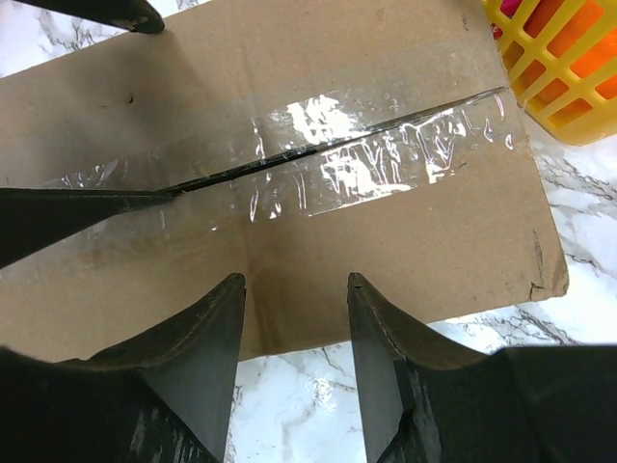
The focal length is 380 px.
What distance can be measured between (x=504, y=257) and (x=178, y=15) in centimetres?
17.5

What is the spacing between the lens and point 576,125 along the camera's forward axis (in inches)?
8.11

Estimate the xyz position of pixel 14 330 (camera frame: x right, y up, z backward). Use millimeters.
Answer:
(-135, -44, -171)

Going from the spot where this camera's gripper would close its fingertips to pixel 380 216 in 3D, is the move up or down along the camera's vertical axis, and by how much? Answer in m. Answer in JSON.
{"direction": "up", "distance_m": 0.026}

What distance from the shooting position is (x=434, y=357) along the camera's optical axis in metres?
0.071

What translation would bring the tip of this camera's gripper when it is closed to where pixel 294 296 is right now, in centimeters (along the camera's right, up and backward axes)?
(-0.1, -0.5, -0.1)

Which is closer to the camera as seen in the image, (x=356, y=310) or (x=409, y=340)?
(x=409, y=340)

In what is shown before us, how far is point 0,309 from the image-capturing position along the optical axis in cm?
17.3

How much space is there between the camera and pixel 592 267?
0.745 ft

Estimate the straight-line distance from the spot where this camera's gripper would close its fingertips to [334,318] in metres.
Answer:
0.020

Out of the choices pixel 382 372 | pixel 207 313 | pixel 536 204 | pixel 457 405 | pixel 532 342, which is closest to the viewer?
pixel 457 405

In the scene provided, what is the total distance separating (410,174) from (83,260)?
146 mm

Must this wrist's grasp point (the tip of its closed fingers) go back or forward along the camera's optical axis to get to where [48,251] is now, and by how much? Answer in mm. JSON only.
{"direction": "forward", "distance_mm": 22}

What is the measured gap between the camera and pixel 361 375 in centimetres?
11.5

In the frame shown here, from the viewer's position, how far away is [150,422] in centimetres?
6.3

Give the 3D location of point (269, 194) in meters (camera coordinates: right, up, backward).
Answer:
(-0.017, 0.016, -0.155)

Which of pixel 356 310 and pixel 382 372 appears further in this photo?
pixel 356 310

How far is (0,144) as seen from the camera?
18.2 centimetres

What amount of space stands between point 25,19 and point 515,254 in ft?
1.360

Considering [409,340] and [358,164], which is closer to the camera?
[409,340]

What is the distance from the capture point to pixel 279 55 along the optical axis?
0.524 ft

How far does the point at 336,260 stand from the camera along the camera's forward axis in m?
0.148

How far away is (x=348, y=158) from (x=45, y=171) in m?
0.142

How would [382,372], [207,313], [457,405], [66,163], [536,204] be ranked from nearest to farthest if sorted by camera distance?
[457,405] → [382,372] → [207,313] → [536,204] → [66,163]

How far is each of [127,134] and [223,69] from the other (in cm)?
5.2

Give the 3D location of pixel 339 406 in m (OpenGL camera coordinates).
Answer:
(0.019, -0.113, -0.246)

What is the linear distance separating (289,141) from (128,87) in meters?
0.083
